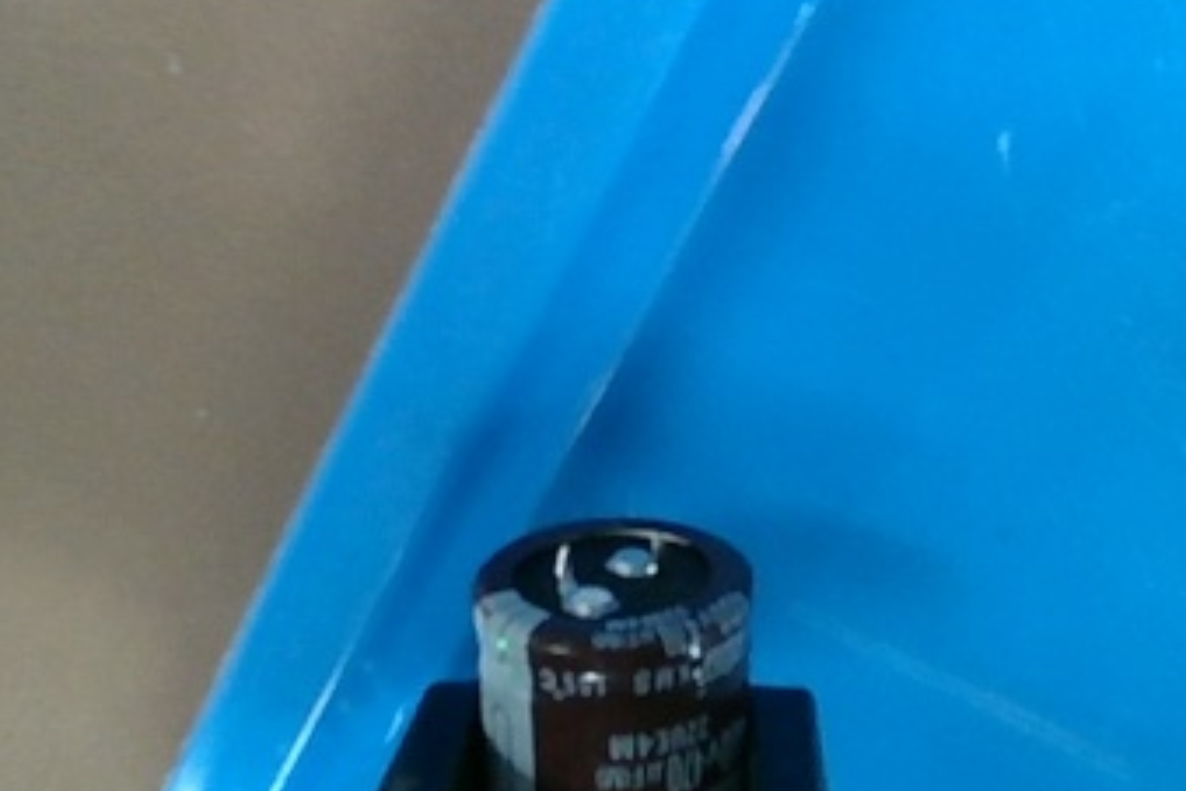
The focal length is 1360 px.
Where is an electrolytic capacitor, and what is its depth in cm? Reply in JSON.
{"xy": [613, 768], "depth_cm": 13.8}
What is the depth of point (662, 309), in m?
0.173
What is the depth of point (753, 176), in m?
0.165
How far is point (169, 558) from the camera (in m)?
0.202
